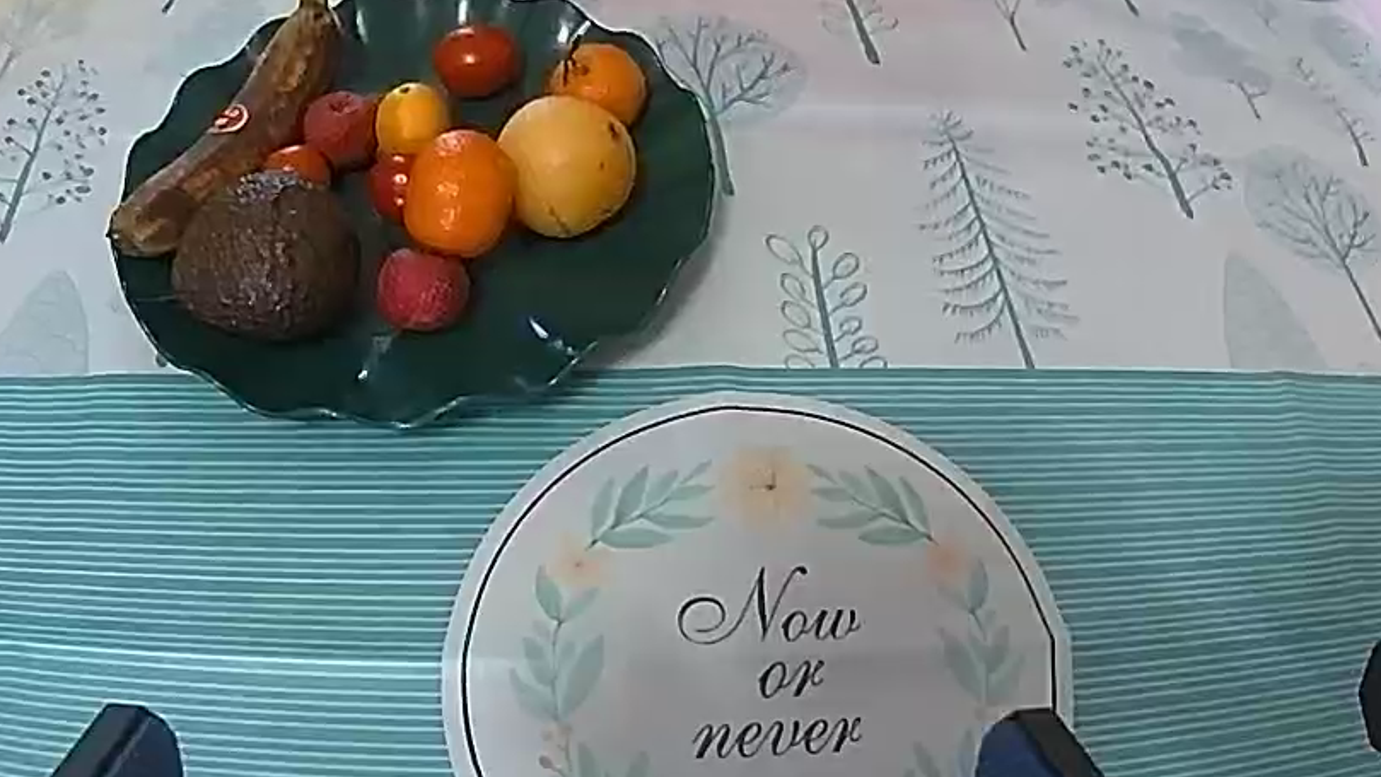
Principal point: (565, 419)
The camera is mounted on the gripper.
Camera-frame coordinates of the brown banana (x forward, y right, z down), in metres? (0.413, -0.115, -0.155)
